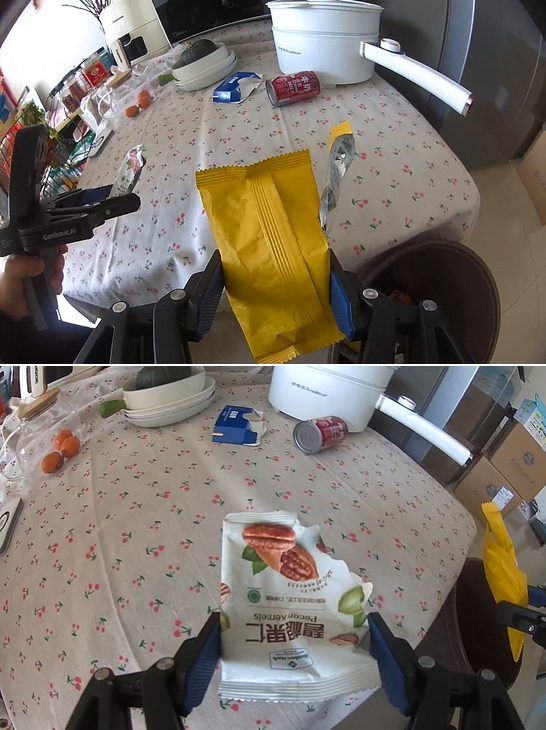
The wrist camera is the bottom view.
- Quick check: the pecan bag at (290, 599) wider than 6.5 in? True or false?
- false
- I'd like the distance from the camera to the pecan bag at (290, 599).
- 4.3 in
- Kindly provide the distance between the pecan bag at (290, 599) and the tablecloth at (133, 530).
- 7.4 in
